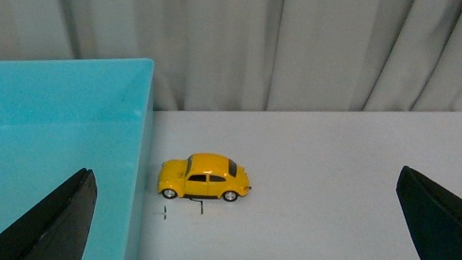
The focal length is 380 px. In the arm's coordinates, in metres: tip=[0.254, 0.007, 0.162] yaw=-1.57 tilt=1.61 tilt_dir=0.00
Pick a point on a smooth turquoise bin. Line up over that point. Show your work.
Smooth turquoise bin: at (140, 145)
Where the gripper would land: below the picture
Gap right in the picture ≈ -0.068 m
Gap up in the picture ≈ 0.210 m
Picture right, in the arm's axes = (cos(yaw), sin(yaw)) = (cos(-1.57), sin(-1.57)) = (0.001, -1.000)
Picture up, in the arm's axes = (-sin(yaw), cos(yaw)) = (1.000, 0.001)
Move = gap right × picture right + gap up × picture up = -0.068 × (0.001, -1.000) + 0.210 × (1.000, 0.001) = (0.210, 0.068) m
New position = tip + move = (0.254, 0.007) + (0.210, 0.068) = (0.464, 0.075) m
Distance to move = √(0.210² + 0.068²) = 0.221 m
Already lined up (within 0.02 m)? 0.221 ≥ 0.02, so no
